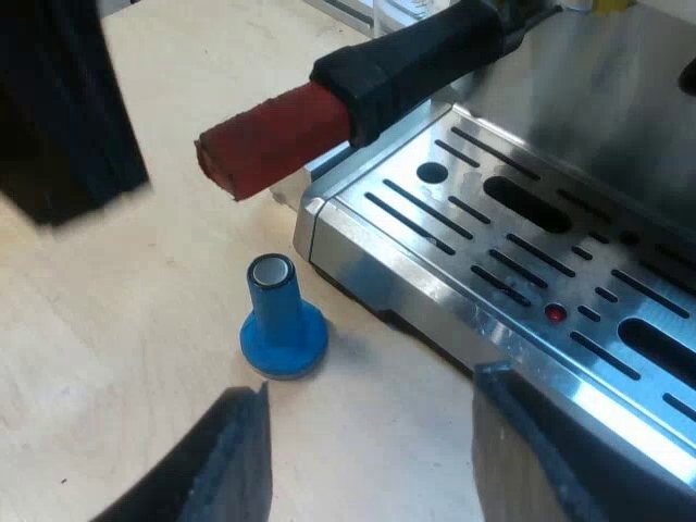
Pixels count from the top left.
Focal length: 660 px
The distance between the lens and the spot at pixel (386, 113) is 0.23 meters.
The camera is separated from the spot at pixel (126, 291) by 0.42 meters.
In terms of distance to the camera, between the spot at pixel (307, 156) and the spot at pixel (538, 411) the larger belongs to the spot at pixel (307, 156).
